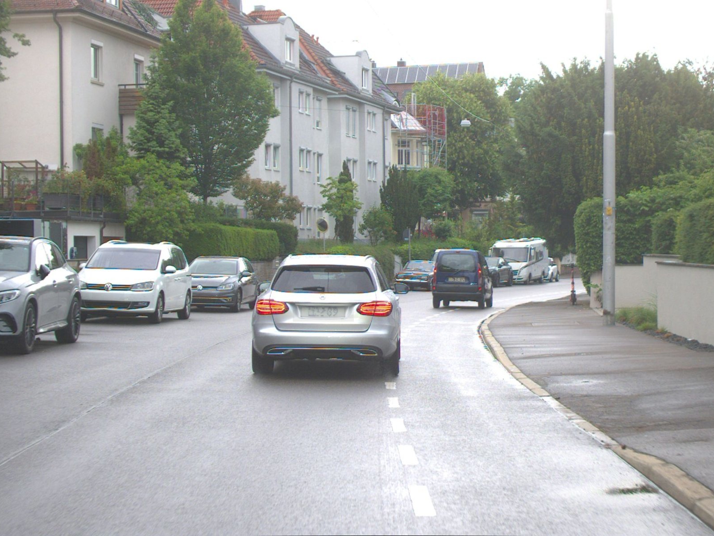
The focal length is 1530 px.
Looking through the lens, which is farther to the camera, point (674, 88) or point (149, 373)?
point (674, 88)

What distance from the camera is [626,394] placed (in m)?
15.3

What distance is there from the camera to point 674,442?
11281 mm

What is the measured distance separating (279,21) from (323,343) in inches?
2290

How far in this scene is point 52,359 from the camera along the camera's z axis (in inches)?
757

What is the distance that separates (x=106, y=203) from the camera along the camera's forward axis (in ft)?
164

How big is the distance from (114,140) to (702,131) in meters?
20.3

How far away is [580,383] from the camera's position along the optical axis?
54.8 feet

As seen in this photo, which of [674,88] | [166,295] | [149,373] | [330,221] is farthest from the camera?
[330,221]

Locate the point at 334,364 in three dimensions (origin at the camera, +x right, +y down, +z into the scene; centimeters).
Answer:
(-26, 108, 1720)

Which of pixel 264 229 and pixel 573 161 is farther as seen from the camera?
pixel 264 229

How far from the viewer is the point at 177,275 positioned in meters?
31.9

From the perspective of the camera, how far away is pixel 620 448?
1114 centimetres

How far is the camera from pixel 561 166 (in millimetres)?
51422

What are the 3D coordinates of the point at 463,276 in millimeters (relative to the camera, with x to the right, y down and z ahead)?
(3249, 269, 46590)

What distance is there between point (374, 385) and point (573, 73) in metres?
38.5

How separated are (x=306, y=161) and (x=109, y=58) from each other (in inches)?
724

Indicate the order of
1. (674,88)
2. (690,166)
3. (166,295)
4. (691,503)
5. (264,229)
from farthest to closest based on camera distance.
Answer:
(264,229) > (674,88) > (690,166) > (166,295) > (691,503)

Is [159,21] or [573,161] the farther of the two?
[159,21]

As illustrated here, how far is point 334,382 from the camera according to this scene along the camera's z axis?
16.8 m

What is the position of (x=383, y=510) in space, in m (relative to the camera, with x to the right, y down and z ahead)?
(0.15, 1.35, 8.60)

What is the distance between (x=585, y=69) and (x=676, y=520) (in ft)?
150

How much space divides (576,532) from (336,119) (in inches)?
2840
